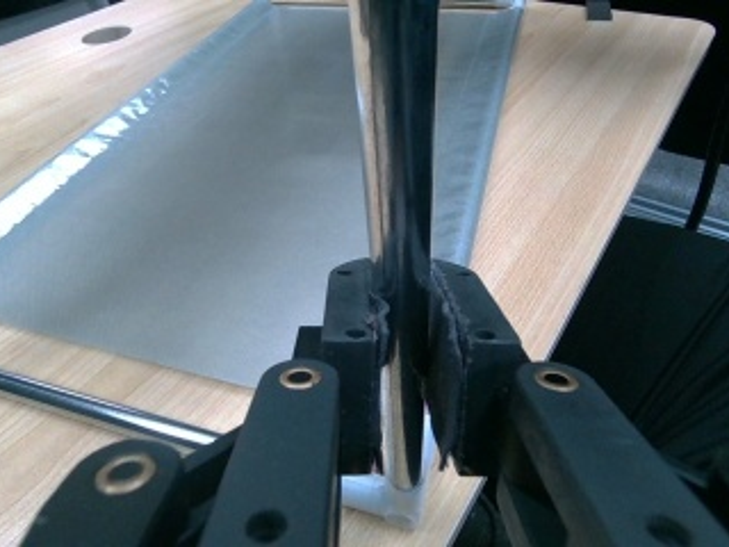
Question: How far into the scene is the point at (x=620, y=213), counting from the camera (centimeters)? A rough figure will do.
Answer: 26 cm

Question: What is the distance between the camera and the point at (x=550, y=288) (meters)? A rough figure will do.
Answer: 0.22 m

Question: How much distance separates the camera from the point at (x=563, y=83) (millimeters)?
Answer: 361 mm

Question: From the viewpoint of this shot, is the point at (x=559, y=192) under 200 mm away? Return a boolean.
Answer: false

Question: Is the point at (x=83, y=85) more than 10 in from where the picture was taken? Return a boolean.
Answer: true

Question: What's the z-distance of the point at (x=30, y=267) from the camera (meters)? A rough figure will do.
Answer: 0.25 m

